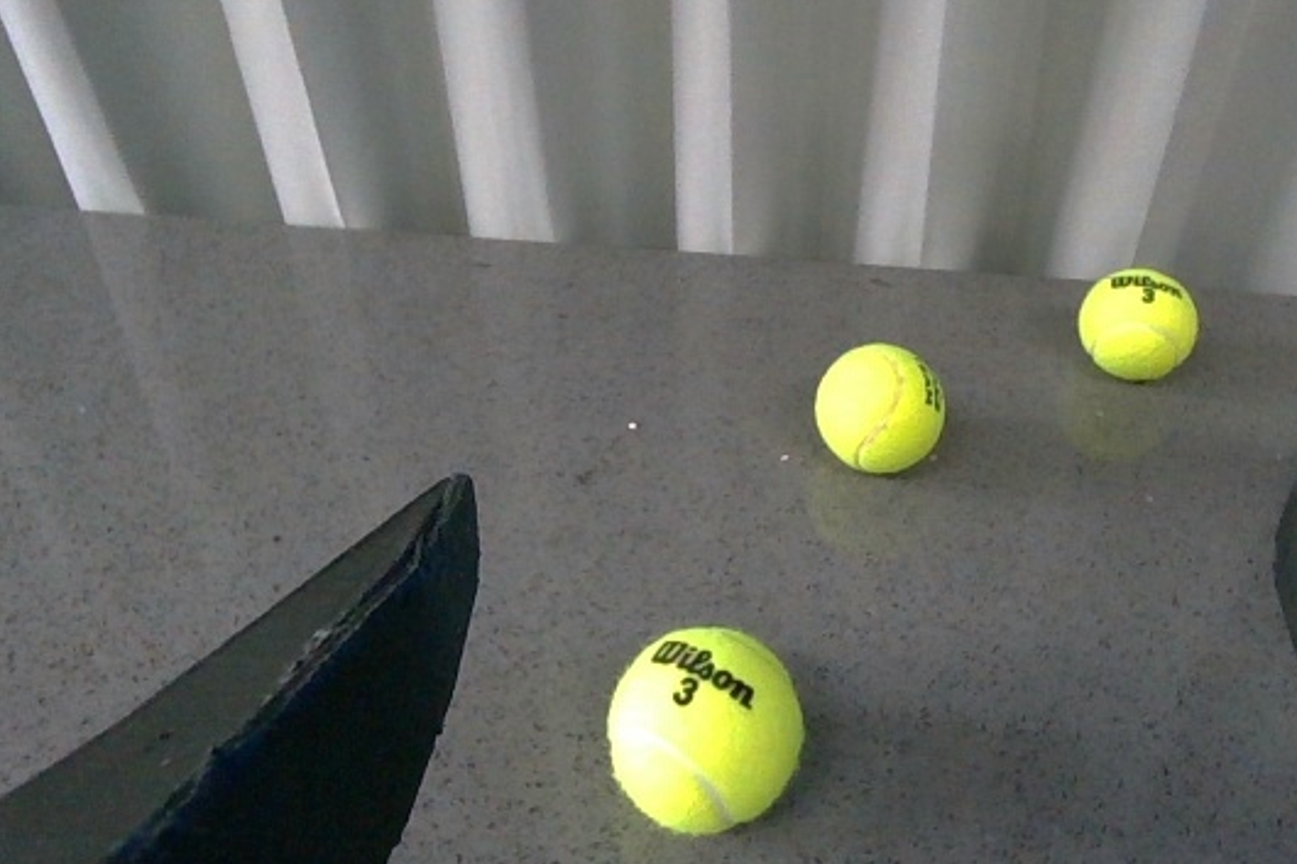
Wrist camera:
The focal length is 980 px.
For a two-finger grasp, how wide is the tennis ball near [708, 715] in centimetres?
about 7 cm
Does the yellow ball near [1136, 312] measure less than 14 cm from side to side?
yes
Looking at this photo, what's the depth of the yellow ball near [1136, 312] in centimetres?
about 58 cm
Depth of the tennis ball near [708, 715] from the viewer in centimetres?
about 32 cm
